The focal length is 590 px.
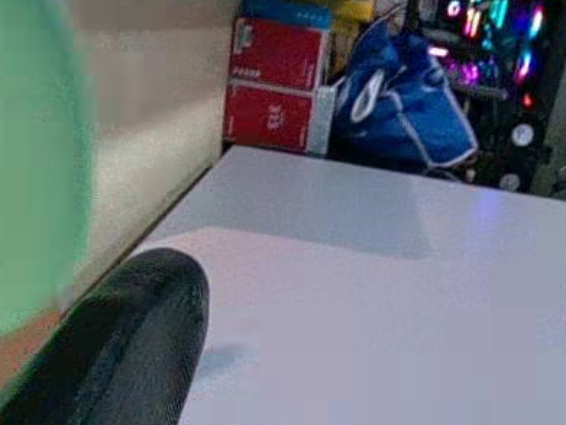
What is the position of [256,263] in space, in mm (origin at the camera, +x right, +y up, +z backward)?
(-23, -47, -546)

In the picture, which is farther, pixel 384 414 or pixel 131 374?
pixel 384 414

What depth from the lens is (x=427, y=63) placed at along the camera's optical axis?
1030mm

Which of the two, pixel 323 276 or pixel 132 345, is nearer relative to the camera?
pixel 132 345

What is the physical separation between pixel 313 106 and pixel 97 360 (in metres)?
0.934

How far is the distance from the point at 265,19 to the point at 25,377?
944 mm

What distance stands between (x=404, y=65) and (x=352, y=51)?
0.100 meters

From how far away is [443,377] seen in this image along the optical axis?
39.6 cm

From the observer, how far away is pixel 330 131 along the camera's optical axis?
1.008 m

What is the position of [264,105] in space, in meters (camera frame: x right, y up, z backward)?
(-0.029, 0.177, -0.987)

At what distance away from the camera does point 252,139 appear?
1.005m

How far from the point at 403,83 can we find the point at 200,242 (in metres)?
0.592

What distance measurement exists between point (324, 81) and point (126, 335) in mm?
975

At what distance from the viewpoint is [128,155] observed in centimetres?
60.7

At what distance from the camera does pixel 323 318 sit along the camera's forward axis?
46.1 cm

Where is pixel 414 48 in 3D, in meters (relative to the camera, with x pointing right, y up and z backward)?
(0.232, 0.287, -1.014)

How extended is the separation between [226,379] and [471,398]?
0.530 ft

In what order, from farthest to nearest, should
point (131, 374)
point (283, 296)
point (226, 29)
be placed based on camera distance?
point (226, 29)
point (283, 296)
point (131, 374)

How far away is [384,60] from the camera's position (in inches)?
39.62

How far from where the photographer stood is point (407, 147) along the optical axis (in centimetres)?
101.7

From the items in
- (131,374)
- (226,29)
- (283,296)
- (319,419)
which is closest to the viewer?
(131,374)

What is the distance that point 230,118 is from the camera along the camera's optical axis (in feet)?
3.278

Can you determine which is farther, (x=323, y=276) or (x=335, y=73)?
(x=335, y=73)
